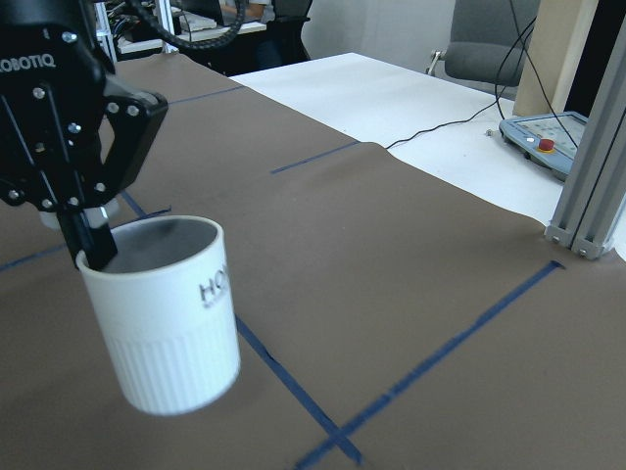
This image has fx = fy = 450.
Input: camera to the cup located at (168, 328) distance pls
Output: 11.3 inches
Input: camera to the surface at (535, 211) distance pls
Output: 32.0 inches
Input: camera to the surface at (309, 130) distance pls
Output: 34.0 inches
Input: camera to the surface at (82, 209) distance pls
Output: 10.8 inches
